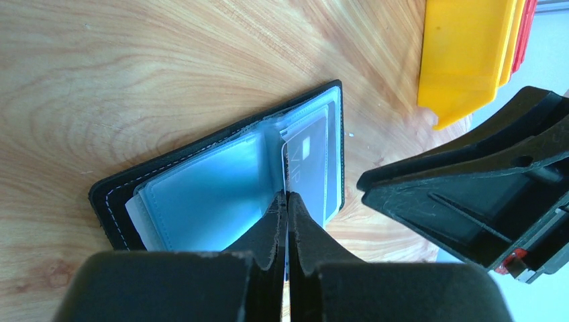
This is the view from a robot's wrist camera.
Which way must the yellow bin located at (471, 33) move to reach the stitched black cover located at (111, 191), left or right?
left

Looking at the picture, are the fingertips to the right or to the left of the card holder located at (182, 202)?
right

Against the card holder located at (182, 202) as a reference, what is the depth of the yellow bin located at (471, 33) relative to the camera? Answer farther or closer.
farther

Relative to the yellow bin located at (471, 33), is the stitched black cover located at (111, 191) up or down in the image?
down

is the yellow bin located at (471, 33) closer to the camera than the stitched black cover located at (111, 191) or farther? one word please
farther

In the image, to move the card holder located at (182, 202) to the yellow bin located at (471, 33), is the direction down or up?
up

